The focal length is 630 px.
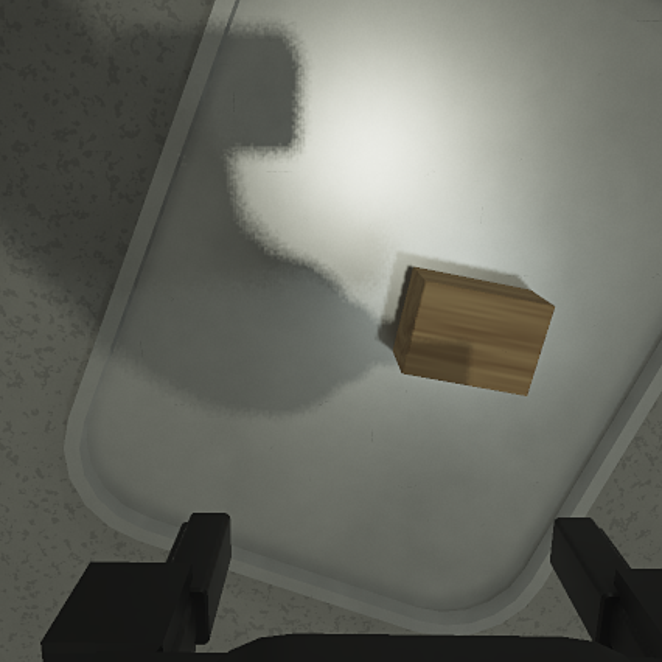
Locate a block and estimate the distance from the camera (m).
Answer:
[471, 331], 0.238 m

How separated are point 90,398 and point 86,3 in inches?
5.87

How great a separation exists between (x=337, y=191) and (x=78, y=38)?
110 mm

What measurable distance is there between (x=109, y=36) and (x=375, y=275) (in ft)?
0.438

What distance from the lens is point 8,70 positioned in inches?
9.14

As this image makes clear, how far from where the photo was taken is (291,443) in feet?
0.914

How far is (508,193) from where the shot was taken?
250 mm

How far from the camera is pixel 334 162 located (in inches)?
9.59

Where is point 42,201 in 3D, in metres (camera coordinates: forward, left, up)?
(0.247, 0.112, 0.051)

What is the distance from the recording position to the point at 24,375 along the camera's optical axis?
267 millimetres

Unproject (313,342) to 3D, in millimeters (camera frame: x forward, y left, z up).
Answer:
(265, 7, -5)

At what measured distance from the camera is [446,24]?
231 millimetres

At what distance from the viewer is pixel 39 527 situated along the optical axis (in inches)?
11.39

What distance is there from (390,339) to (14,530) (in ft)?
0.627

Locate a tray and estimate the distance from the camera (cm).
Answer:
(386, 160), 24.4 cm

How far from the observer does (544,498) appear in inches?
11.51
